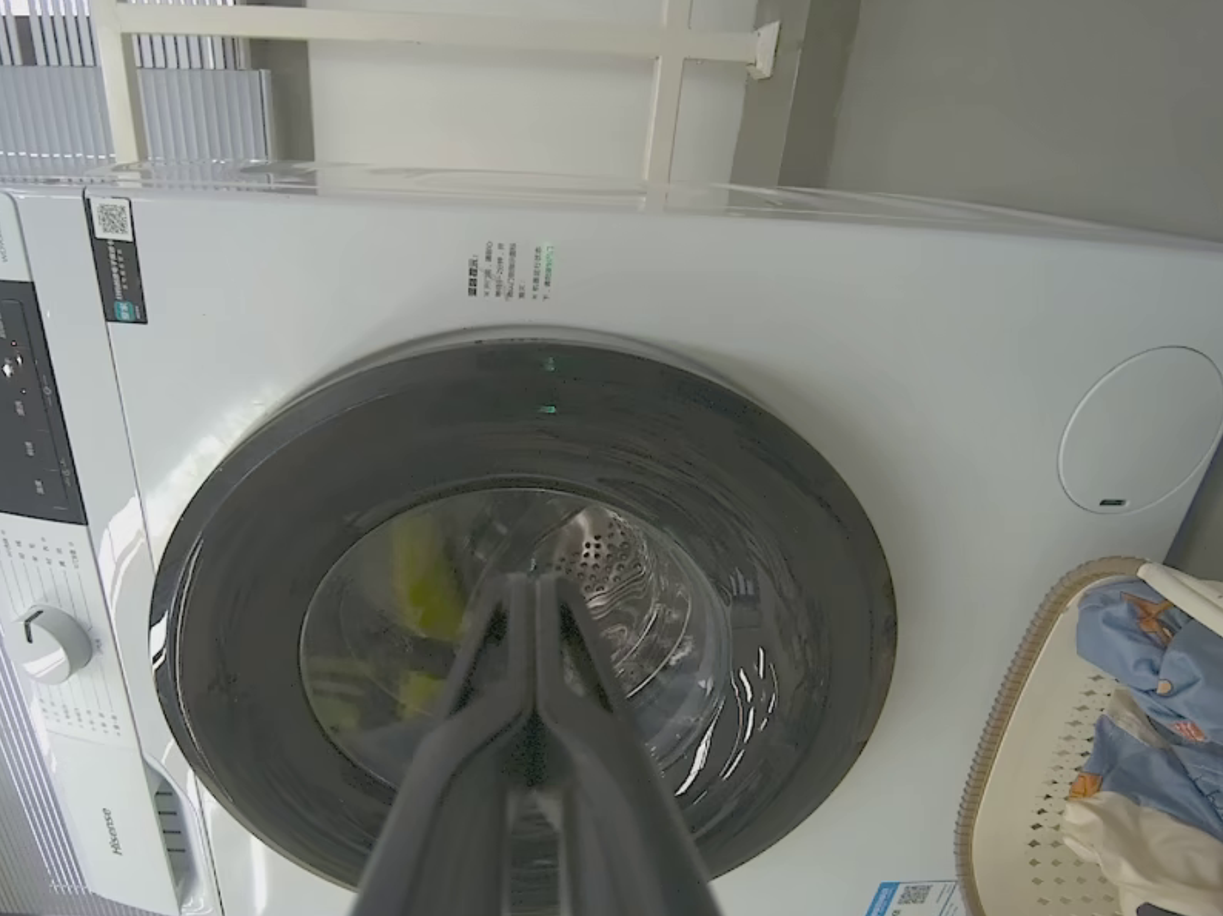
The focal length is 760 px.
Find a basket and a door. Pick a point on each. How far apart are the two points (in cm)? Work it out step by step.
Basket: pixel (1005, 842), depth ≈ 49.9 cm
Door: pixel (821, 538), depth ≈ 42.0 cm
Offset across the image ≈ 26.7 cm
Depth offset = 49.9 - 42.0 = 7.9 cm
Distance = sqrt(offset across the image^2 + depth offset^2) = sqrt(26.7^2 + 7.9^2) = 27.8 cm
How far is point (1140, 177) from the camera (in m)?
0.53
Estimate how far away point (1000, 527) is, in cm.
47.0
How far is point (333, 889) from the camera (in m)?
0.60
